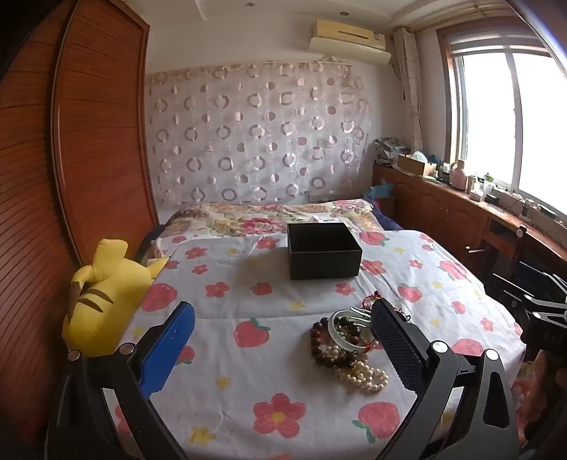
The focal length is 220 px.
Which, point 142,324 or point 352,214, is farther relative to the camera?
point 352,214

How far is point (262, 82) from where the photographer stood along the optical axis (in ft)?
5.597

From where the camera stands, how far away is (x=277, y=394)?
7.82 inches

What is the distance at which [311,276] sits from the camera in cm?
38.4

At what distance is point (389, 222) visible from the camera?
1.295 m

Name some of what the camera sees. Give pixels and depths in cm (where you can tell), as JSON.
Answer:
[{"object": "strawberry-print bedspread", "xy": [248, 283], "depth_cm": 38.1}, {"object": "wooden wardrobe", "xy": [96, 142]}, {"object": "open black box", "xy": [324, 251]}, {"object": "yellow plush toy", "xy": [103, 294], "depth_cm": 44.9}]

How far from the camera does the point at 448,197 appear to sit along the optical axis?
1.246 metres

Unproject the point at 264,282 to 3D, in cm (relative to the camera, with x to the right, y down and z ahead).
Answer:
(-3.4, 7.4, 38.5)

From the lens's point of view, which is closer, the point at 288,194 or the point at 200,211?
the point at 200,211

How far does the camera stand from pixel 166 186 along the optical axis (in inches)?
79.83

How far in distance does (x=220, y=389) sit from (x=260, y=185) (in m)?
2.132

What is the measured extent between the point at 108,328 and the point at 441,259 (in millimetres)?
845

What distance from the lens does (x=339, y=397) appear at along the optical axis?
19.0 centimetres

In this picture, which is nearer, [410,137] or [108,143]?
[108,143]

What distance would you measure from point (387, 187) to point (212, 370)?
6.947ft

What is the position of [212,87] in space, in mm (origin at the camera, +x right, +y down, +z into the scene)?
(-687, -1488, 1656)

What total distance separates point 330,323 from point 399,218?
1.965 m

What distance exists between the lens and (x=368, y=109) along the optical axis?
6.321 ft
